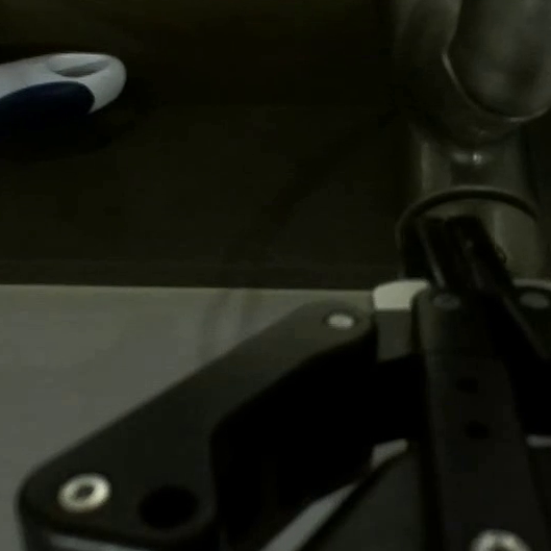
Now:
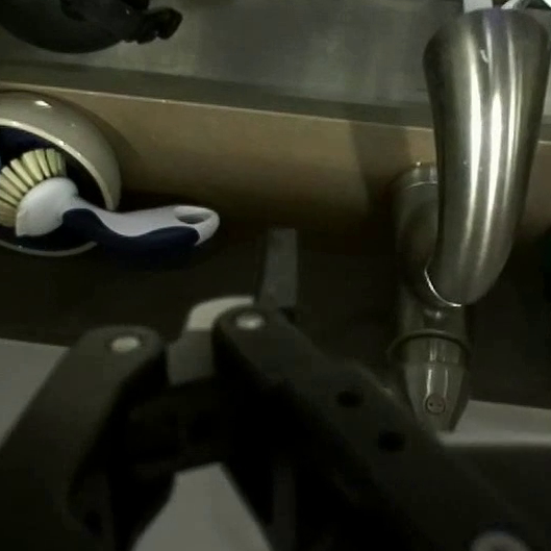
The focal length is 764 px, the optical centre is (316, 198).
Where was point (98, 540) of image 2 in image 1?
on the gripper
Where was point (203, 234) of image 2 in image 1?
[101, 93]
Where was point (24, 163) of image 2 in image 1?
out of view
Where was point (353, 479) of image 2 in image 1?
on the gripper
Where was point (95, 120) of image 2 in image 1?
out of view
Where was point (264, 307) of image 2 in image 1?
on the gripper
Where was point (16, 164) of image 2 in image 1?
out of view
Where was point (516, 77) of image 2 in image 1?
out of view
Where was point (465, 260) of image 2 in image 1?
out of view
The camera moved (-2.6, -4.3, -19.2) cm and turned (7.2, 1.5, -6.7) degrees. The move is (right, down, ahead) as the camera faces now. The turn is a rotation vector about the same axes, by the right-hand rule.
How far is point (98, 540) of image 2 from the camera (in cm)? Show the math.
In image 1: it moves with the camera, so can't triangulate
Depth: about 8.7 cm
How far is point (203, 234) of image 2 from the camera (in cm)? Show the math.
In image 1: (101, 93)
Lens distortion: small
Without the rotation = (101, 93) rotated by (-7.2, -1.5, 6.7) degrees = (90, 164)
Parallax in x = 90 - 203 = -113 px
Pixels from centre = 90 - 316 = -226 px
Depth = (focal length * move right - pixels from centre * move ahead) / parallax = (764 * (-2.6) - (-226) * (-19.2)) / (-113) = (-1986.4 - 4339.2) / (-113) = -6325.6 / (-113) = 56.0 cm
